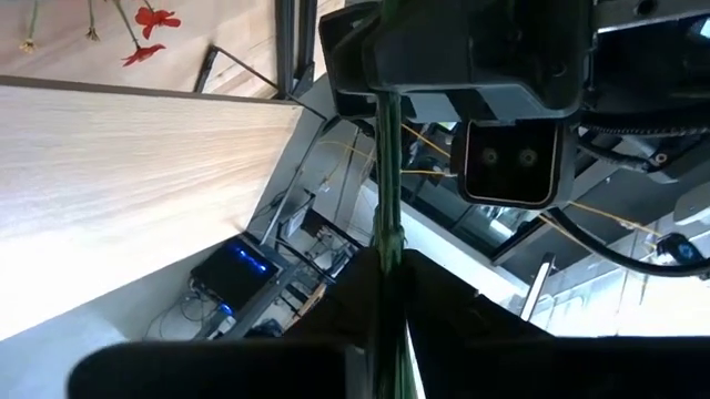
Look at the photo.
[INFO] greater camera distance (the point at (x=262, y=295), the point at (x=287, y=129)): the point at (x=262, y=295)
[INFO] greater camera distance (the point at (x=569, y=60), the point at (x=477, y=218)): the point at (x=477, y=218)
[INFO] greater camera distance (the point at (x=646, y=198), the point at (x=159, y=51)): the point at (x=646, y=198)
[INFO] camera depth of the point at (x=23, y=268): 22.8 centimetres
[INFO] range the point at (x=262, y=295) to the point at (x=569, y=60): 296.6 centimetres
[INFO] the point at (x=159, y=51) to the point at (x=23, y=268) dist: 26.3 centimetres
